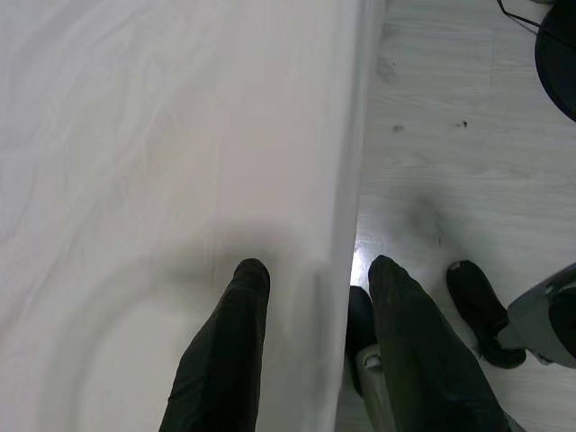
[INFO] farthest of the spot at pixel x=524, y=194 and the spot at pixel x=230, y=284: the spot at pixel x=524, y=194
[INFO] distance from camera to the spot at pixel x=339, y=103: 24.0 cm
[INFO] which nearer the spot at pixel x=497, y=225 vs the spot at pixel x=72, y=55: the spot at pixel x=72, y=55
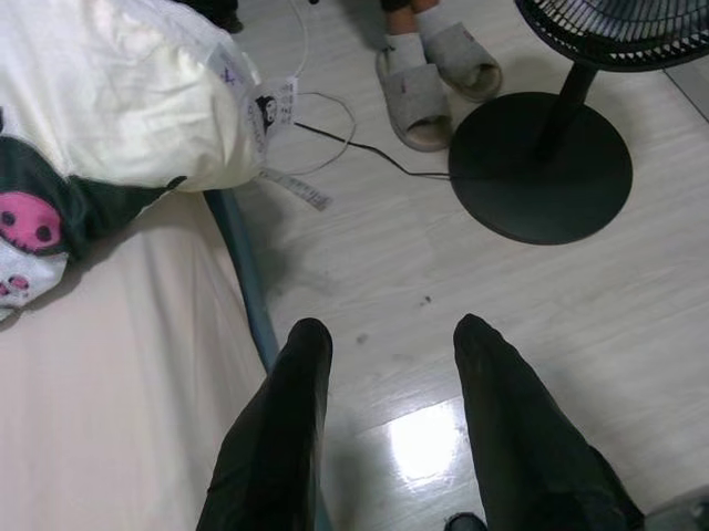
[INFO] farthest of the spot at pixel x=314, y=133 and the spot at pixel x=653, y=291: the spot at pixel x=314, y=133
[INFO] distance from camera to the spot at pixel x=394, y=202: 82.5 cm
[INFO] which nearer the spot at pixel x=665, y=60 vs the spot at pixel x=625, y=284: the spot at pixel x=665, y=60
